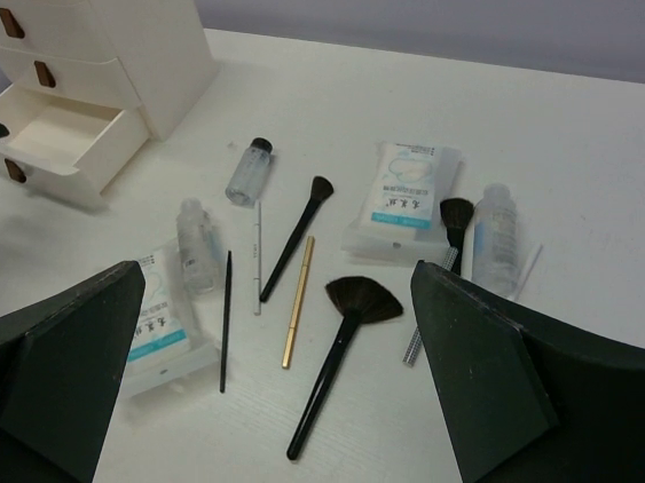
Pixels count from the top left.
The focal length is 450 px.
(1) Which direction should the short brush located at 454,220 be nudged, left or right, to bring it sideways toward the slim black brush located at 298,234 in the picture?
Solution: Left
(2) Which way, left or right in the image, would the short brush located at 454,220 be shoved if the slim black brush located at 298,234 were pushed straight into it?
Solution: Right
